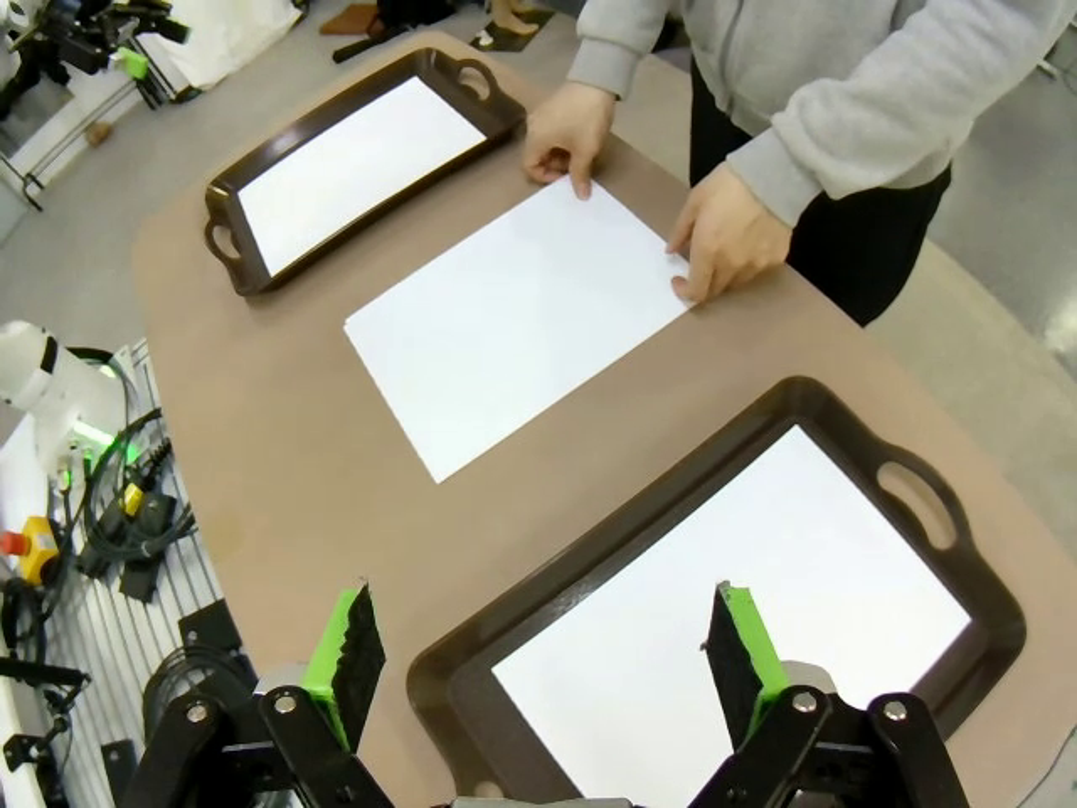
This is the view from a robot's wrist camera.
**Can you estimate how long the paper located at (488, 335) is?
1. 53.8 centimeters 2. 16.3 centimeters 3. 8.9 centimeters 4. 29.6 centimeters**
4

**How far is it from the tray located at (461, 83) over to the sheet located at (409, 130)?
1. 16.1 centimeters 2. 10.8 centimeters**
2

